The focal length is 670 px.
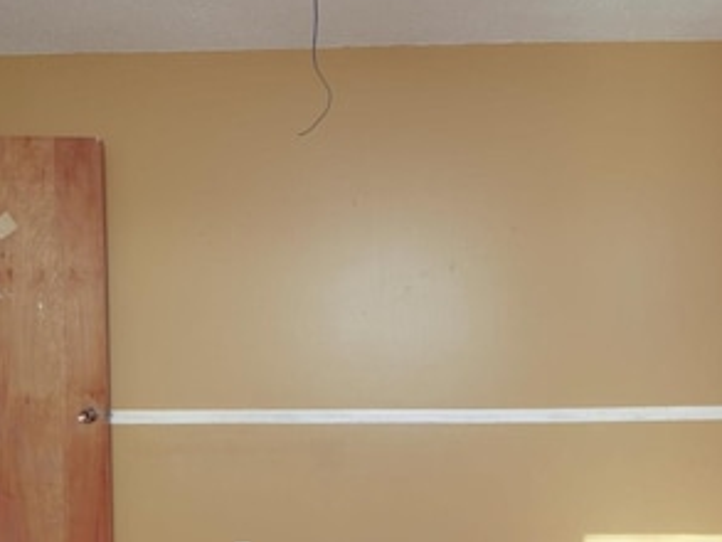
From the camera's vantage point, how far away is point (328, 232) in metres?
2.97

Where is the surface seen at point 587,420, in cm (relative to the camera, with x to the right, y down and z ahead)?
(98, 65, 278)

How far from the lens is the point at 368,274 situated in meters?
2.94

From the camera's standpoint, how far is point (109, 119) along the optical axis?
3.10m

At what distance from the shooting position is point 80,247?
9.55 ft

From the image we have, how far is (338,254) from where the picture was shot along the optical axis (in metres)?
2.96

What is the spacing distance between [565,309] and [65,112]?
7.75ft

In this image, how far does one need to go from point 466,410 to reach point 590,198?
106 cm

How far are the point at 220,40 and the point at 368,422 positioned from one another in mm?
1743

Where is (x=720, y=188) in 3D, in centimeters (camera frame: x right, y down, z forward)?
(154, -34, 285)

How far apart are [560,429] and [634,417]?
0.32 meters

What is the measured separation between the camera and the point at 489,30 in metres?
2.87

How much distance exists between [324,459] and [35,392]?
49.0 inches

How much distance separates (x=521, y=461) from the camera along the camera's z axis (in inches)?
110

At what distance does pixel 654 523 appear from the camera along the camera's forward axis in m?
2.70

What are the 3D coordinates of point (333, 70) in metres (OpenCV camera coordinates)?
(-0.11, -0.85, 3.03)

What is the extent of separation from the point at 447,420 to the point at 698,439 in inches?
42.3

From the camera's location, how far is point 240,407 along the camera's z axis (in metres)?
2.92
